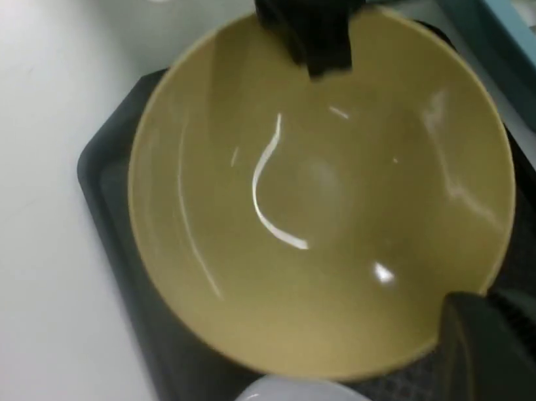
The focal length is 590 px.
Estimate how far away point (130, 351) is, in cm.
38.5
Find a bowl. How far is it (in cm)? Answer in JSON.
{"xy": [322, 195], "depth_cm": 36.3}
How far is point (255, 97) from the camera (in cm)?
34.7
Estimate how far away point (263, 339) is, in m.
0.314
